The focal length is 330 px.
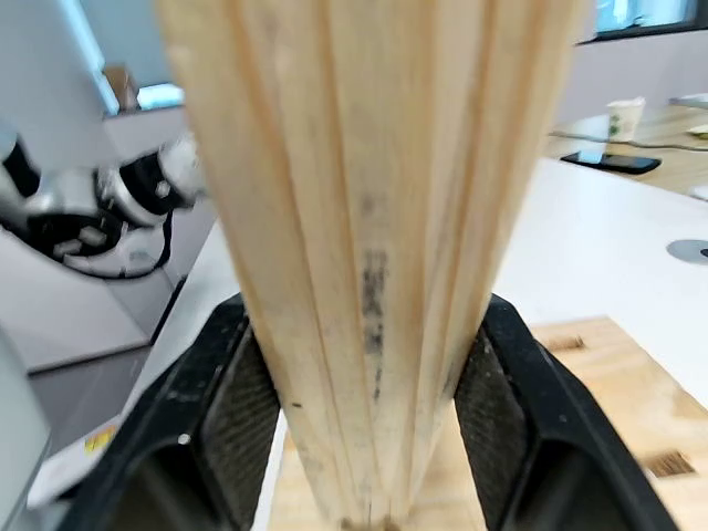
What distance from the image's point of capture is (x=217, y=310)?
0.229ft

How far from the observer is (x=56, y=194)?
0.948 ft

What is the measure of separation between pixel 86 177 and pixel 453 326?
376 mm

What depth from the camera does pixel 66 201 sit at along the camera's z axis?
0.29 meters

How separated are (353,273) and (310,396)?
0.03m

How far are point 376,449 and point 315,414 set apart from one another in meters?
0.02

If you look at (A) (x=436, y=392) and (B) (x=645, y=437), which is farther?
(B) (x=645, y=437)

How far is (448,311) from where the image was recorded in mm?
59

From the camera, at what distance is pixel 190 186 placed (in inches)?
12.47

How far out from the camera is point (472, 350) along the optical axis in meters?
0.07

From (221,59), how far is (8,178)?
34.5cm

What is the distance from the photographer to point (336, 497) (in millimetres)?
103

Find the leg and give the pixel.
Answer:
(365, 220)

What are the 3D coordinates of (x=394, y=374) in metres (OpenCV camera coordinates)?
(0.007, 0.019, 0.065)

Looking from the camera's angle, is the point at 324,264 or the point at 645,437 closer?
the point at 324,264

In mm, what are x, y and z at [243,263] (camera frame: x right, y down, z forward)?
(-19, -2, 54)

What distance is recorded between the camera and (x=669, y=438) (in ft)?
0.61

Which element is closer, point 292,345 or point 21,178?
point 292,345
